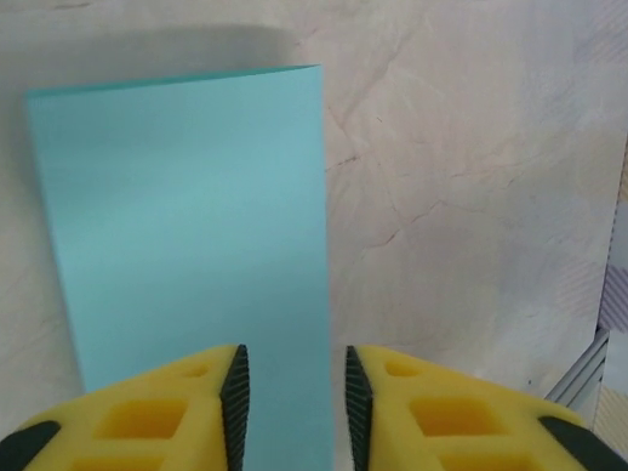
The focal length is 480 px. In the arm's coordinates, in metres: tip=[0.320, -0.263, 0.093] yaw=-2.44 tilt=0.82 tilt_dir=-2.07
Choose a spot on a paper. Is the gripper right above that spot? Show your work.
Paper: pixel (184, 192)
Spot straight below the gripper: (142, 284)
Error right in the picture ~ 0.013 m
Error up in the picture ~ 0.025 m
Picture right, in the arm's axes = (cos(yaw), sin(yaw)) = (cos(-2.44), sin(-2.44)) = (-0.764, -0.645)
Picture up, in the arm's axes = (-sin(yaw), cos(yaw)) = (0.645, -0.764)
Move = error right * picture right + error up * picture up = 0.013 * (-0.764, -0.645) + 0.025 * (0.645, -0.764) = (0.006, -0.027) m
Goal = tip + move = (0.320, -0.263) + (0.006, -0.027) = (0.326, -0.290) m
Distance to move = sqrt(0.006**2 + (-0.027)**2) = 0.028 m
Lined up (within 0.02 m)? 0.028 >= 0.02, so no
